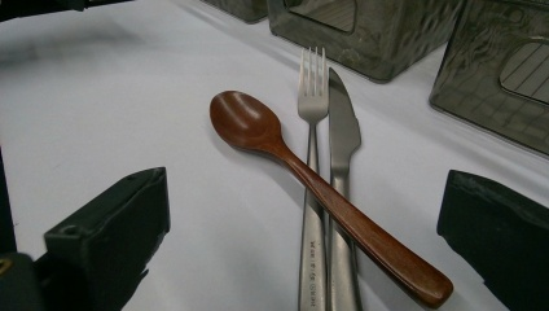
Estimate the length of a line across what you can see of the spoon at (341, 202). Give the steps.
True size: about 17.4 cm
Endpoints: (214, 97), (449, 292)
Size in the image = sqrt((449 - 214)^2 + (292 - 97)^2) = 305 px
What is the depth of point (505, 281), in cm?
6.9
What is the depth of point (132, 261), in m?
0.065
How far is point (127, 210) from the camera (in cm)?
6.3
